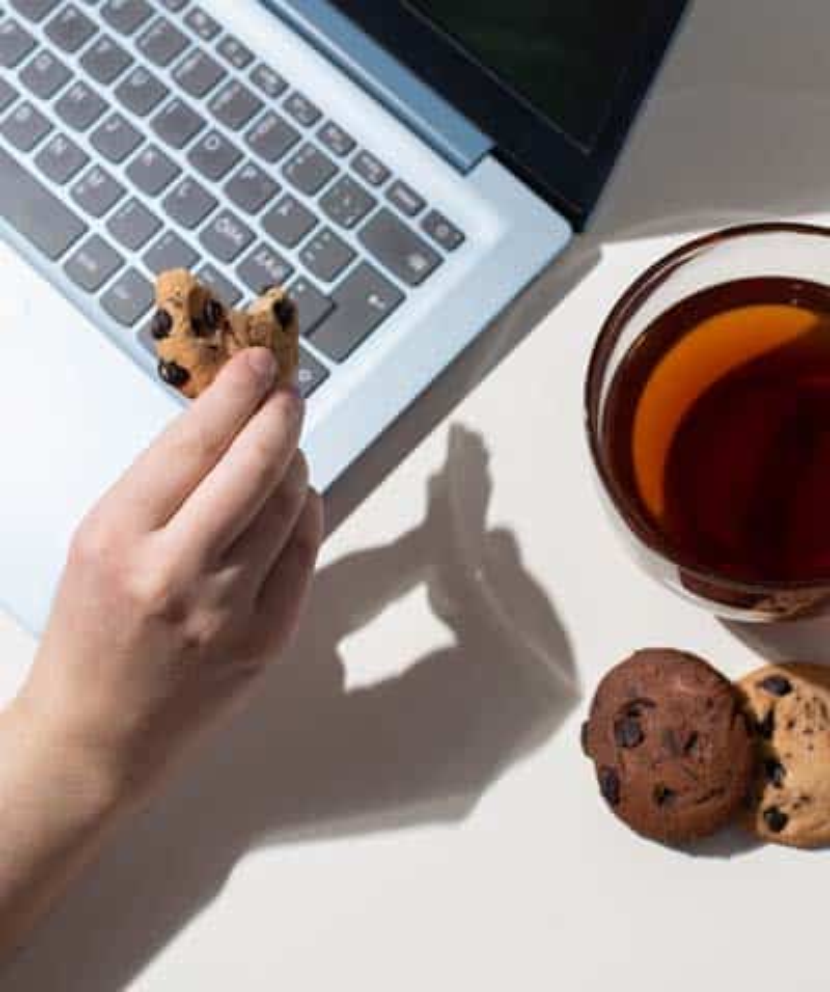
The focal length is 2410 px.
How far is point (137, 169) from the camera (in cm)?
89.0
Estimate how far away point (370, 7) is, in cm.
87.1
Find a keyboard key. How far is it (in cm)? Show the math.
Position in the image: (355, 312)
Edge pixels: (324, 353), (382, 277)
Size in the image = sqrt((382 - 324)^2 + (353 - 277)^2) = 96 px
True size ≈ 3.5 cm
Distance = focal length * true size / size in the image = 2410 * 3.5 / 96 = 87.9 cm
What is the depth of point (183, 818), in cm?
86.7
